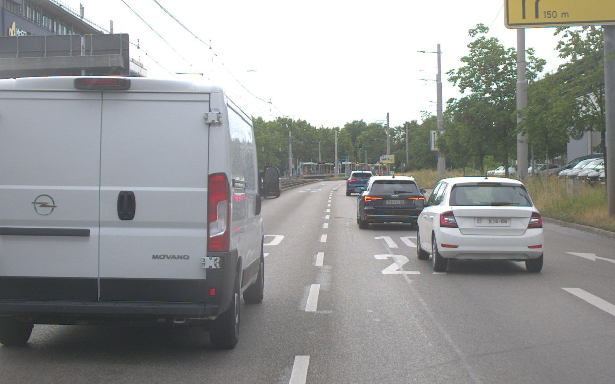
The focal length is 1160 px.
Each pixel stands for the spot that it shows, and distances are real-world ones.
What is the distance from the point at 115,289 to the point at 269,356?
171 centimetres

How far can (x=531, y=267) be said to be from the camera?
16.8 m

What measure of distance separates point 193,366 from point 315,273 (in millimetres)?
8081

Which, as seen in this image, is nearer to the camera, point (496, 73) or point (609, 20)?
point (609, 20)

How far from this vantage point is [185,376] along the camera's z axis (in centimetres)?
837

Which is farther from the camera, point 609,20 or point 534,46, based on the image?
point 534,46

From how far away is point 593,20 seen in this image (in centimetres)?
2915

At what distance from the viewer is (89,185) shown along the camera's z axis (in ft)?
27.1

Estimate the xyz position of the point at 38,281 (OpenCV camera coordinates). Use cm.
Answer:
(-191, 63, 827)

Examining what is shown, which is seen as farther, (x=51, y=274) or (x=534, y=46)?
(x=534, y=46)

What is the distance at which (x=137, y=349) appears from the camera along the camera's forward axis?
8566mm

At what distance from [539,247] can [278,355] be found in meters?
7.94

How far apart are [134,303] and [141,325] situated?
0.17m

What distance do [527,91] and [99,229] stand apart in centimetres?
4425

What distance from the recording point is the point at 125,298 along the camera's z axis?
8267mm

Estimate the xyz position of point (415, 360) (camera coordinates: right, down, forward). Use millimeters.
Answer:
(863, 1339, 9340)

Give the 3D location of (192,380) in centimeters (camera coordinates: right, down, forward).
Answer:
(-81, 132, 821)

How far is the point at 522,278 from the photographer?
16.8 metres

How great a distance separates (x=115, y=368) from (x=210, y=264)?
1.19 metres

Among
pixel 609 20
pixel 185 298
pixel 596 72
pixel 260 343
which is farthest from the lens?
pixel 596 72

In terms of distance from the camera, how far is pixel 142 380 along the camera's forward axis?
8.31 metres

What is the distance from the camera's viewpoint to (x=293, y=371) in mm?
8700

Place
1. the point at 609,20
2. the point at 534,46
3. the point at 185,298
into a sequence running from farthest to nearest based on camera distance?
the point at 534,46 > the point at 609,20 > the point at 185,298
